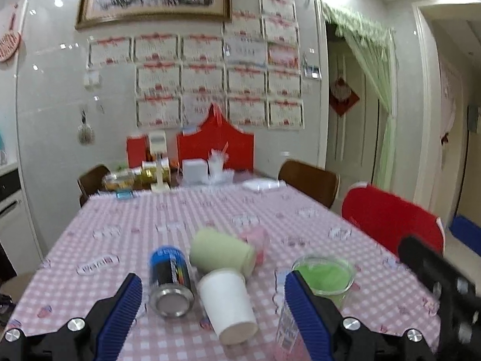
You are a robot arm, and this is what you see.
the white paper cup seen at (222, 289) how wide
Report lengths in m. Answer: approximately 0.060 metres
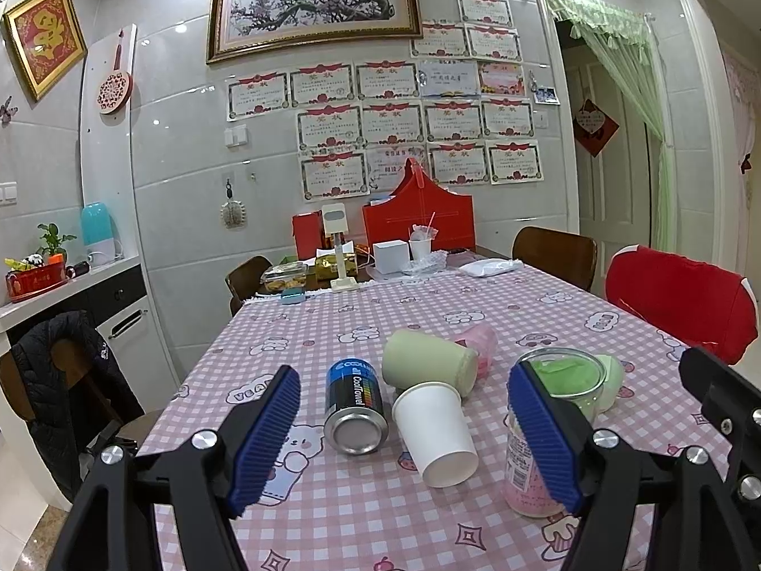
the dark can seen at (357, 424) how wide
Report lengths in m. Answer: approximately 0.057 metres
